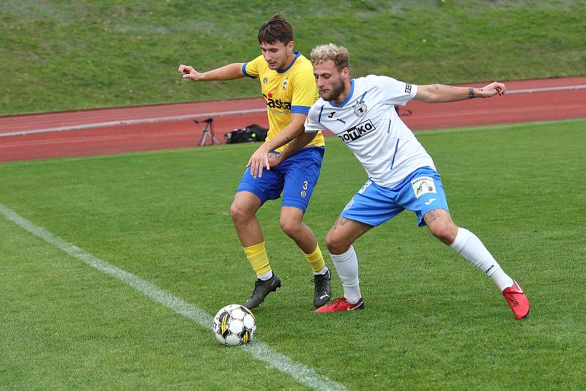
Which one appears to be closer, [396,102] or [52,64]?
[396,102]

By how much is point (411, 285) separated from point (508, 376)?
4.65 m

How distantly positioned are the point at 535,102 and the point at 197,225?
34545mm

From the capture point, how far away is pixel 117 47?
76312 millimetres

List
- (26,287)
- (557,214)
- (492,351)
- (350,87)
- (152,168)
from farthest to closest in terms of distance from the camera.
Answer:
(152,168), (557,214), (26,287), (350,87), (492,351)

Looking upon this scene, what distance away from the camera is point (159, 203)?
77.3ft

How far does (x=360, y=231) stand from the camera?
11.6 metres

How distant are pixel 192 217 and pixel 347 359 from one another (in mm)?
11595

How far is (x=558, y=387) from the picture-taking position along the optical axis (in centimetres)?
826

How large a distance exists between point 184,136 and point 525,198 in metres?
25.5

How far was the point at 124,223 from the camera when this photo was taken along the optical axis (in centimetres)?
2044

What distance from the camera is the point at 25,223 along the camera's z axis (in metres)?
21.0

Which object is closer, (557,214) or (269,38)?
(269,38)

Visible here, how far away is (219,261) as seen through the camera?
1595 cm

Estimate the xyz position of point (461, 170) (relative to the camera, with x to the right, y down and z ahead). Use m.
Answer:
(2.77, -0.40, 26.62)

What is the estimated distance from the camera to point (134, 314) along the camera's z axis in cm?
1216

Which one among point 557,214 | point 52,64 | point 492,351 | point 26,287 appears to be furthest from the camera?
point 52,64

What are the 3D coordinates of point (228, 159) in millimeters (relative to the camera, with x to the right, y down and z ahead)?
(-1325, -750, 33531)

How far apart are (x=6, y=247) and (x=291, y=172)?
657 cm

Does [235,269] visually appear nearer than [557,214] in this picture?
Yes

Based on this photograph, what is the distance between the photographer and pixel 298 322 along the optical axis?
1146 centimetres

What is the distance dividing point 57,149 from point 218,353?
1308 inches

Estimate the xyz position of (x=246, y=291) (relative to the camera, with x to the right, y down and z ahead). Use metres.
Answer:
(-0.39, 0.80, 13.47)
